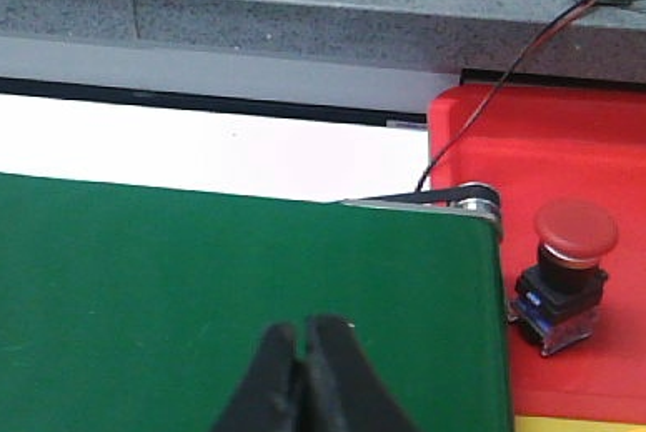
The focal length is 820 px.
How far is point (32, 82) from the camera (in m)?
0.607
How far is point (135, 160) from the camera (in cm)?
54.6
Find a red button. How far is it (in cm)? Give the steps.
Position in the image: (576, 229)
Edge pixels: (536, 229), (616, 229)
Apparent size = 616 - 536 = 80 px
Actual size ≈ 3.6 cm
Distance from the camera = focal length × actual size / apparent size = 820 × 3.6 / 80 = 36.9 cm
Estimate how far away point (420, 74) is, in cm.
55.3
